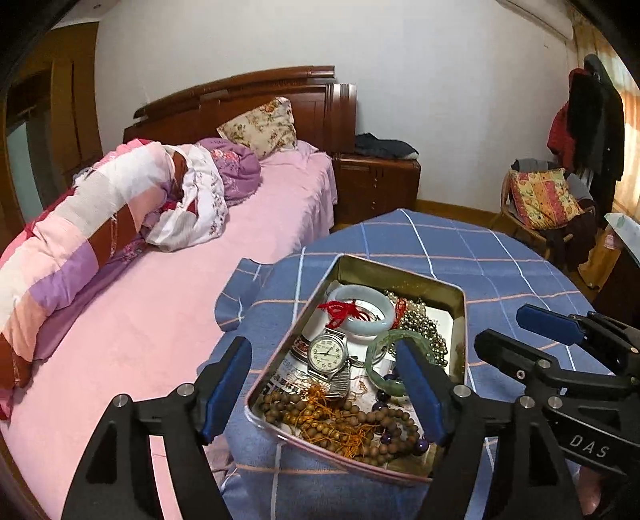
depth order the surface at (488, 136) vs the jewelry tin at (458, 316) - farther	the surface at (488, 136)
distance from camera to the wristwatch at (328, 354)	8.0 inches
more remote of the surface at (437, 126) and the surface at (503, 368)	the surface at (437, 126)
